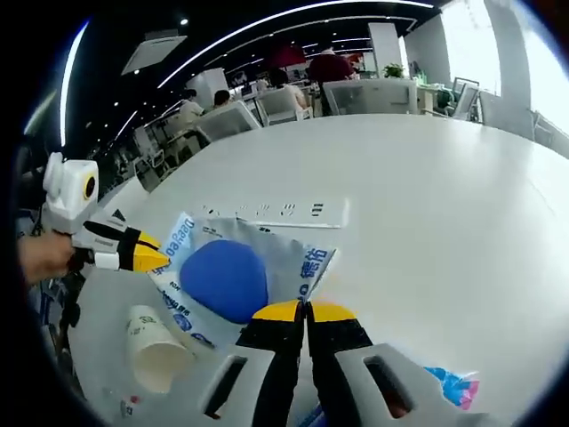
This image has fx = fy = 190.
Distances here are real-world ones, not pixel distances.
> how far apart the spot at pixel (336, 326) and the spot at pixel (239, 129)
roughly 96.3 centimetres
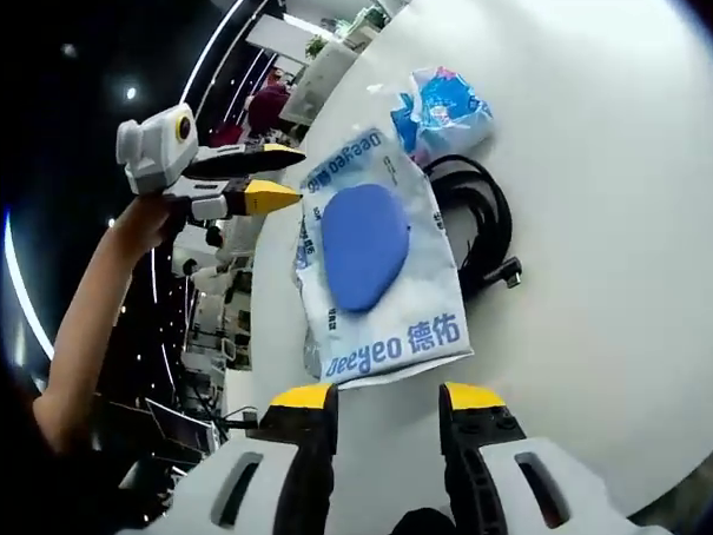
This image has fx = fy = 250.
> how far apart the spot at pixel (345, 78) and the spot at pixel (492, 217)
roughly 88.3 centimetres
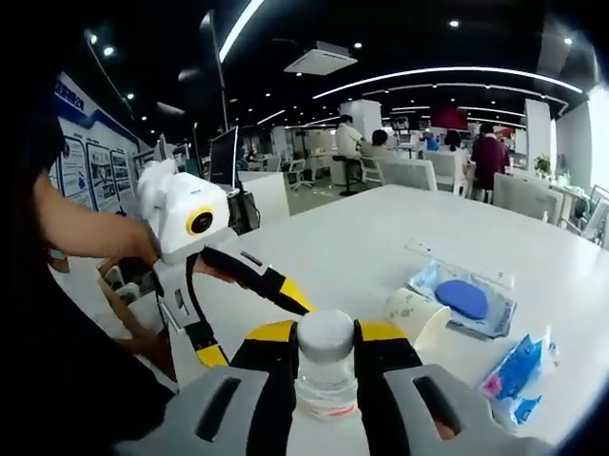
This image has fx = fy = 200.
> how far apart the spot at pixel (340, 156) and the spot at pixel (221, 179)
roughly 315.5 centimetres
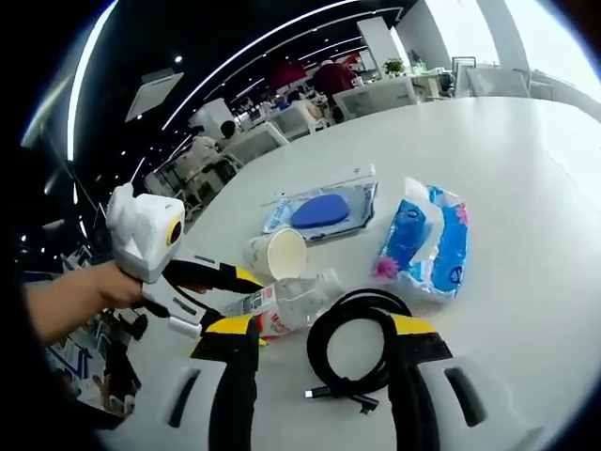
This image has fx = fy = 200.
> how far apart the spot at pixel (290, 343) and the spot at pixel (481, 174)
roughly 41.4 centimetres
